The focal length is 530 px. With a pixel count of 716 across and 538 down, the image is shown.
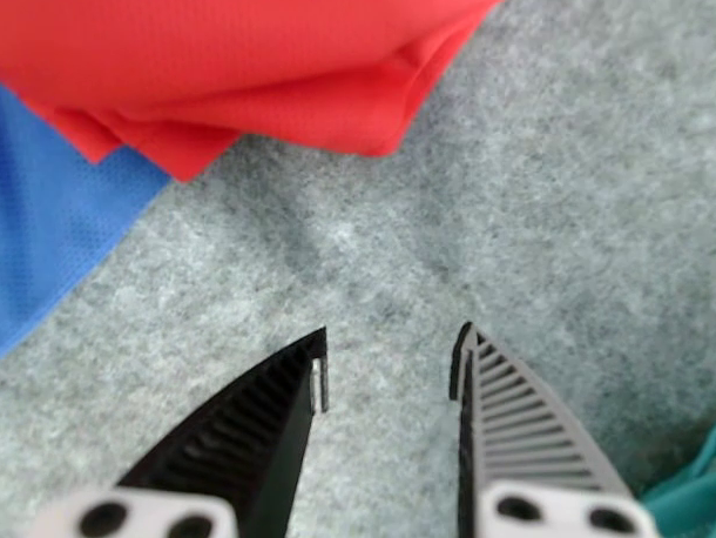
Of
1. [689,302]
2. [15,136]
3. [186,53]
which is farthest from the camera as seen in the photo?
[689,302]

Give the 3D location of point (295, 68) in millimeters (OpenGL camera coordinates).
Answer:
(-9, 30, -79)

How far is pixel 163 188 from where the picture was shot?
0.12m

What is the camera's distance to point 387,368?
0.14 meters

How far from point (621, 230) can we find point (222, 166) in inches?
3.84

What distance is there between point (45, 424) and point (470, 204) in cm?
11.9

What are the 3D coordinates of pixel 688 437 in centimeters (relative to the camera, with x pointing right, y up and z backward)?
(9.4, -4.8, -15.6)

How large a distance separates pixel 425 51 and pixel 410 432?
0.314 ft

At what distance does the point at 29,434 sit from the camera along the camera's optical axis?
13.4 centimetres

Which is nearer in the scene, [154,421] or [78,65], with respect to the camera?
[78,65]

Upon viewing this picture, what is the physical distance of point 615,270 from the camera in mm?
137

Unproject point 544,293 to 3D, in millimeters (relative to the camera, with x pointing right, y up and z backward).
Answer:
(47, -6, -137)

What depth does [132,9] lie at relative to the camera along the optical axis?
0.224 ft

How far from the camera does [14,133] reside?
109 mm

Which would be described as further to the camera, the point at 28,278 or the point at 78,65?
the point at 28,278

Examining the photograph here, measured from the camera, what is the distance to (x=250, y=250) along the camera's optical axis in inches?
4.95

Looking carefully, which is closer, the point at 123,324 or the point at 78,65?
the point at 78,65

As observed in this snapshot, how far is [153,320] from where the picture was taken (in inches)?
5.06

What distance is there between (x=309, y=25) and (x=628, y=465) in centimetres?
14.8

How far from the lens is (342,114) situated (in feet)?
0.30

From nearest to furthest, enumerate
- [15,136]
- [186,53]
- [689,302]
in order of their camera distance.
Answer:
[186,53]
[15,136]
[689,302]

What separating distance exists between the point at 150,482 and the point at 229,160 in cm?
6.9
